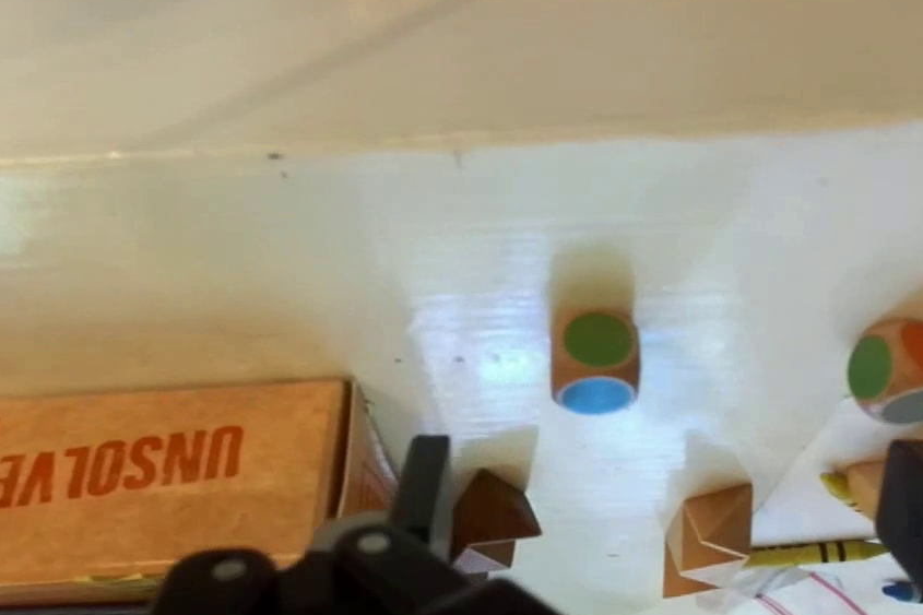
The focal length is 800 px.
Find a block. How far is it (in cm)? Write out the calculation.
Pixel: (595, 352)
Opposite edges: (595, 310), (595, 414)
Size in the image = 414 - 310 = 104 px
Real size ≈ 2.5 cm
Depth = focal length × real size / size in the image = 800 × 2.5 / 104 = 19.2 cm
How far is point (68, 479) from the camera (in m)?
0.20
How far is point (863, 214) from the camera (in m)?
0.17
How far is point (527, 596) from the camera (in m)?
0.10
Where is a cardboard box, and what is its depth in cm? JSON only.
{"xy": [12, 501], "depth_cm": 20.1}
